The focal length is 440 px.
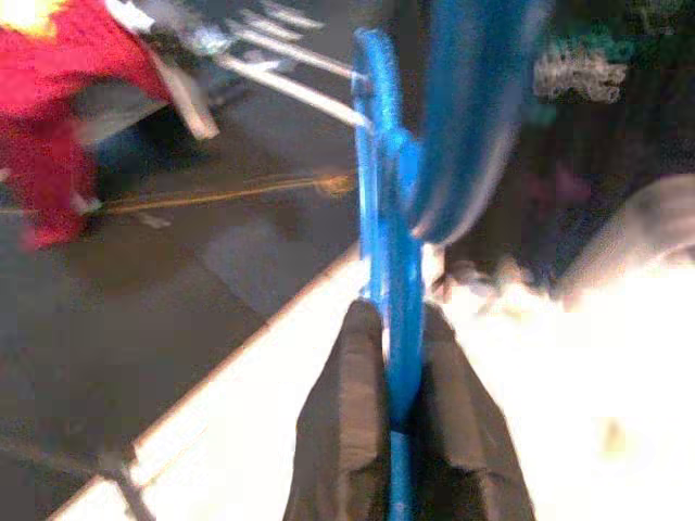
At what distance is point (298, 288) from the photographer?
104.6 centimetres

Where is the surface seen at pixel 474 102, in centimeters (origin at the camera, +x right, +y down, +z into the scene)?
(2.6, -3.4, 9.5)

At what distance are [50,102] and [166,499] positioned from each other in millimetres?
895

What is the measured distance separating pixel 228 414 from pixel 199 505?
164 millimetres

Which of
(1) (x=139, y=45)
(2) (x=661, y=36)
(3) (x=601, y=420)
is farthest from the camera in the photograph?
(1) (x=139, y=45)

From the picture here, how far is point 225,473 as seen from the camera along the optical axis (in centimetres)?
81.8

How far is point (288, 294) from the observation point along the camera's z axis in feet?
3.407

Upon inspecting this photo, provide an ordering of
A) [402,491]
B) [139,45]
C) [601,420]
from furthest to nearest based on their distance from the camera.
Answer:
[139,45] → [601,420] → [402,491]

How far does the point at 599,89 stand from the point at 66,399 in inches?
43.32

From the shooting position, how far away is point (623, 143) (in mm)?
519

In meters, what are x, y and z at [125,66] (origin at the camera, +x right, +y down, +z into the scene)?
(-0.545, -0.464, 1.069)

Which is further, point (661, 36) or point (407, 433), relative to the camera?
point (661, 36)

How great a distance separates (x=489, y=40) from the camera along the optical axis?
0.298 ft

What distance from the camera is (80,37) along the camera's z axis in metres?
1.032

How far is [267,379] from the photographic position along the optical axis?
0.920 meters

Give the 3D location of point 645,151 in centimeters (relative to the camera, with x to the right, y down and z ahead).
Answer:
(34.4, -12.6, 51.8)

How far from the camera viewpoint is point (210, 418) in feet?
2.903

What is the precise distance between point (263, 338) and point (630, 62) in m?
0.805

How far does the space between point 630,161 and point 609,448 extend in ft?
1.627

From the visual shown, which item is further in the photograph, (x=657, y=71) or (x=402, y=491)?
(x=657, y=71)

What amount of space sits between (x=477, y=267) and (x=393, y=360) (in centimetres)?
75.4

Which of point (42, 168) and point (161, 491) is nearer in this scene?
point (161, 491)

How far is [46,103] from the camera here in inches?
39.58
